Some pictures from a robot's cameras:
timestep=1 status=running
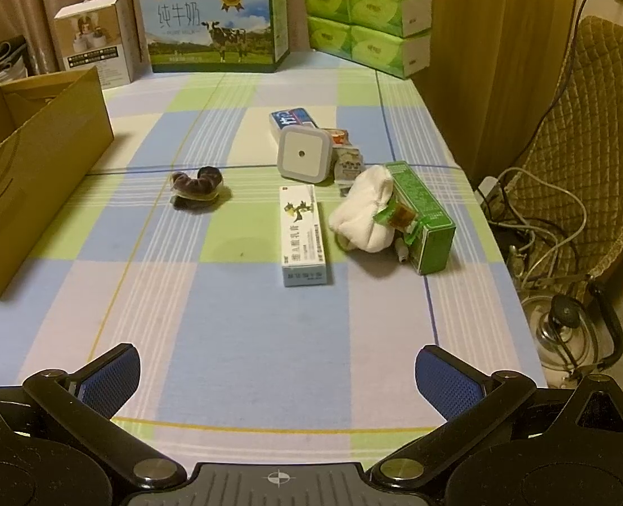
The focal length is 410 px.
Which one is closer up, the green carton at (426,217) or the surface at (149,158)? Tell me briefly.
Going with the green carton at (426,217).
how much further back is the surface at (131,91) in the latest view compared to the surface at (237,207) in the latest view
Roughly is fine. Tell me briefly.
By about 26 cm.
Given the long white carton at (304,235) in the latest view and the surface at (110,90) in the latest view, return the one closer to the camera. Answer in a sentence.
The long white carton at (304,235) in the latest view is closer to the camera.
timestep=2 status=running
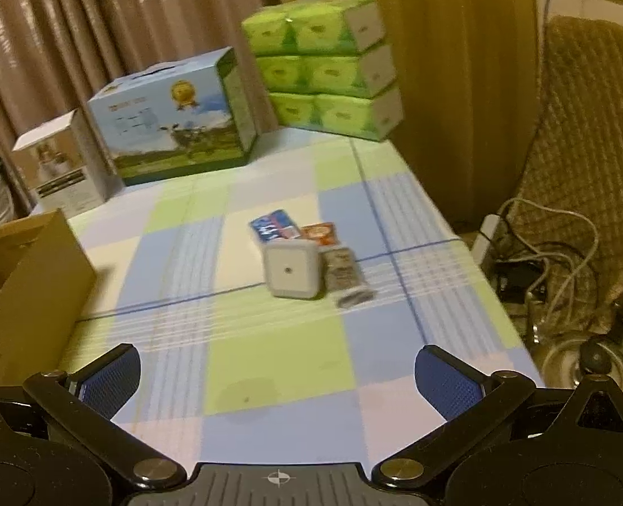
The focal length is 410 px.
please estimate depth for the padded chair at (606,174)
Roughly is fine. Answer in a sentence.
It's 64 cm away.
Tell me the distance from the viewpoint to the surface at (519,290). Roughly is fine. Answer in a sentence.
It's roughly 81 cm from the lens.
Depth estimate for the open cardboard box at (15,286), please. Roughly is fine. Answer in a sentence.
Its depth is about 40 cm.
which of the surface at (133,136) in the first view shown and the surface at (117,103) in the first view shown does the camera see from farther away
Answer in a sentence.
The surface at (117,103) in the first view shown is further.
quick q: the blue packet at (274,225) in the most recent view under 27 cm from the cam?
No
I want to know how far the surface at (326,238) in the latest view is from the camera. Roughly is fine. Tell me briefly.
Around 53 cm.
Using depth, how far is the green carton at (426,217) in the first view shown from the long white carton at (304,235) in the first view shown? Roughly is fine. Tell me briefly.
Roughly 12 cm in a straight line.
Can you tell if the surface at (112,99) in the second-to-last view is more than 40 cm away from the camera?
Yes
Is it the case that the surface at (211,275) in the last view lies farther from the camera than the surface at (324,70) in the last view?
No
